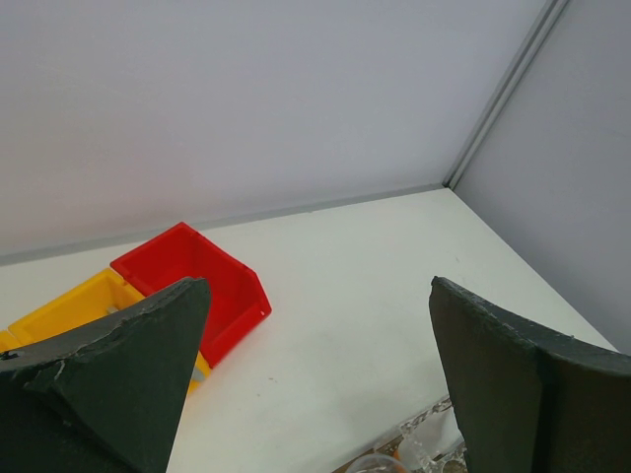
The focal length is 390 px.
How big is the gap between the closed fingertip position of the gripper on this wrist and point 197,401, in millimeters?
393

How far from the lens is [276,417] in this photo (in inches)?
18.76

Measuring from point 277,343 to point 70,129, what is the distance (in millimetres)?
390

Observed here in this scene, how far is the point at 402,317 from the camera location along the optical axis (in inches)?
25.07

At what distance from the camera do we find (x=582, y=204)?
2.447ft

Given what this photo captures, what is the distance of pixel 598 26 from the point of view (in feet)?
2.205

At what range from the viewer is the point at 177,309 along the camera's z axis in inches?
4.78

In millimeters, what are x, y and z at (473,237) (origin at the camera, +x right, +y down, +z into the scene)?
(344, -5, 840)

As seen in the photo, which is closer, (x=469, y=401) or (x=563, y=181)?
(x=469, y=401)

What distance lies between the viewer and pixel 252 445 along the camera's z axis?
44.8 cm

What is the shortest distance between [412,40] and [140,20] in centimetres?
42.1

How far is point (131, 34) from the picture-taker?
17.41 inches

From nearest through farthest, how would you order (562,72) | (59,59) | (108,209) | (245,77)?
(59,59)
(245,77)
(108,209)
(562,72)

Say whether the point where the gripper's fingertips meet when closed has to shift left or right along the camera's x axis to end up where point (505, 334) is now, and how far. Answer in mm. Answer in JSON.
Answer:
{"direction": "right", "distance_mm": 44}

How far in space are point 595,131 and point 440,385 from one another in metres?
0.552

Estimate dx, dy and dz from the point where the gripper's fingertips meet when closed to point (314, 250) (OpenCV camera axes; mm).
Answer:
(-4, 1, 549)

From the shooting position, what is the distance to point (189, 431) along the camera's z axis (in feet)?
1.454

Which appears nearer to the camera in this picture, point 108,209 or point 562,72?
point 108,209

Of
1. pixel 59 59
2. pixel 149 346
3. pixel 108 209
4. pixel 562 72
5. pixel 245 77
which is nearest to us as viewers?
pixel 149 346

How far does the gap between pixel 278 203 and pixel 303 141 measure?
14.3 cm

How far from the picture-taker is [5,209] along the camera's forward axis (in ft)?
1.695

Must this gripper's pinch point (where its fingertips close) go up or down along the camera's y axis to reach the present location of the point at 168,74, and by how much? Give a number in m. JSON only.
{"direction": "up", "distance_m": 0.232}

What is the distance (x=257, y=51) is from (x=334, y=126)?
209mm

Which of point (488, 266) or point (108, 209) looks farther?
point (488, 266)

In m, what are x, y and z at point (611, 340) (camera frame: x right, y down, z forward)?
(0.576, 0.195, 0.744)

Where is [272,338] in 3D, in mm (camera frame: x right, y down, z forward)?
(-62, 140, 553)

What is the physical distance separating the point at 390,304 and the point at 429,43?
450mm
